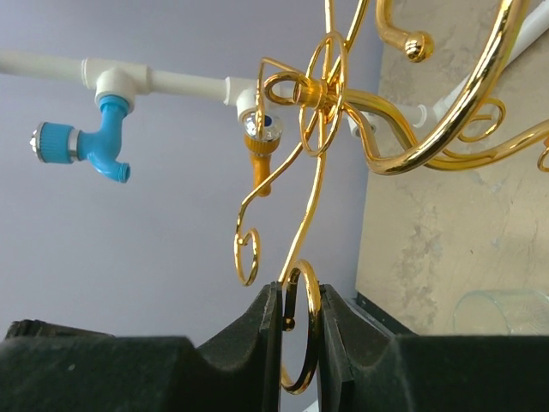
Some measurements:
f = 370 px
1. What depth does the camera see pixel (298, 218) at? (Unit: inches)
30 in.
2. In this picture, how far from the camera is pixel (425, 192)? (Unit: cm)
57 cm.
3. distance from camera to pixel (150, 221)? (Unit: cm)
69 cm.
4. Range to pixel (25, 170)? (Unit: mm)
639 mm.
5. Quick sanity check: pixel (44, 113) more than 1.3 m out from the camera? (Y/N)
N.
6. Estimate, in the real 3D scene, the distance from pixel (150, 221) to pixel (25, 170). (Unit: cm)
21 cm.
